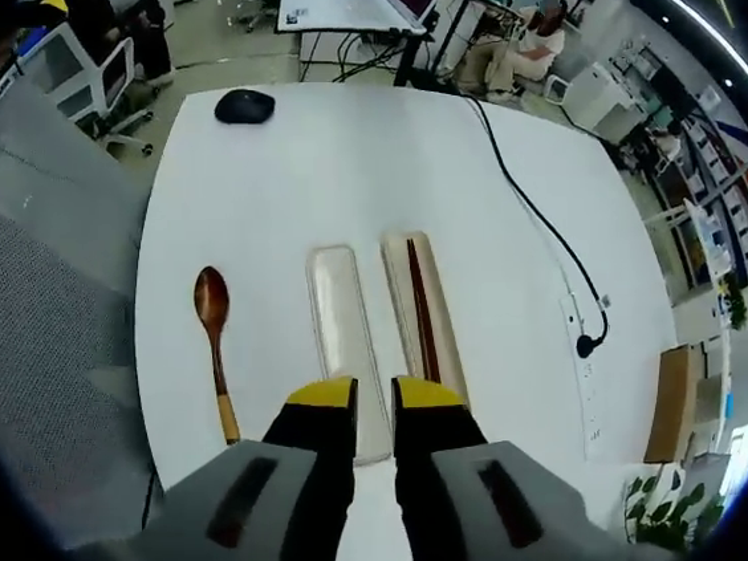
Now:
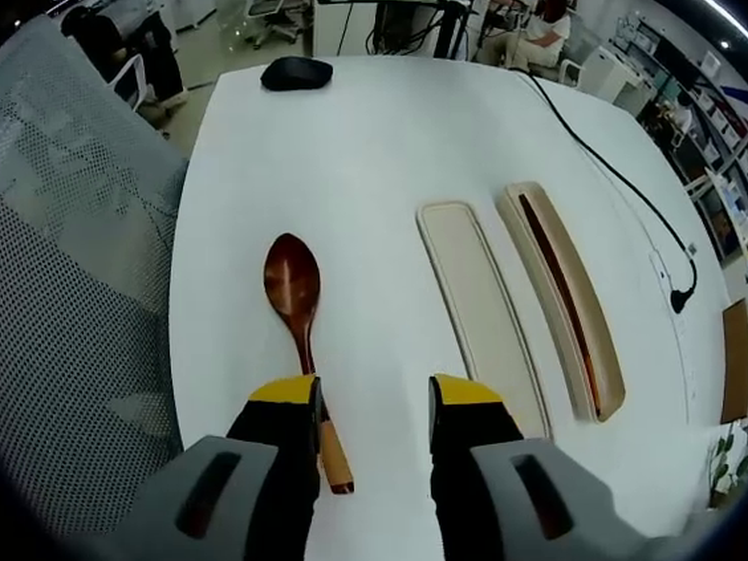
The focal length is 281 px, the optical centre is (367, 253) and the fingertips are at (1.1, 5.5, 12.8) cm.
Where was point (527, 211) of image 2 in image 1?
[411, 256]
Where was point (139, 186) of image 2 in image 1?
[116, 202]
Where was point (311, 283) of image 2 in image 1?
[221, 308]
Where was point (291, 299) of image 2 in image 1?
[208, 314]
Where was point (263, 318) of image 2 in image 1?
[193, 323]
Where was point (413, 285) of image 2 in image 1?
[292, 313]
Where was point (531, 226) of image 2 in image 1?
[410, 269]
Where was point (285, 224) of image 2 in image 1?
[212, 254]
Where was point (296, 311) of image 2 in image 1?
[211, 324]
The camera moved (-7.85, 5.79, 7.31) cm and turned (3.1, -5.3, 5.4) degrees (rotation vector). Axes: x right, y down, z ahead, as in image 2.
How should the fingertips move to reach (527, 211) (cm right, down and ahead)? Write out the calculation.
Same point in image 1: (411, 256)
Lens distortion: too large to triangulate
Depth ~ 23.3 cm
Right of the camera ~ 15.0 cm
Down from the camera ~ -3.9 cm
From the fingertips = (right, down, depth) - fingertips = (15.0, -3.9, 23.3) - (1.1, 5.5, 12.8) = (13.9, -9.4, 10.5) cm
Between the fingers? no
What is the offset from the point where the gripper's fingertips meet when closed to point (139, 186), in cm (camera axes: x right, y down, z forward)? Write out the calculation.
Same point in image 1: (116, 202)
Lens distortion: too large to triangulate
Depth ~ 19.2 cm
Right of the camera ~ -21.3 cm
Down from the camera ~ -6.2 cm
From the fingertips = (right, down, depth) - fingertips = (-21.3, -6.2, 19.2) - (1.1, 5.5, 12.8) = (-22.4, -11.7, 6.4) cm
Between the fingers? no
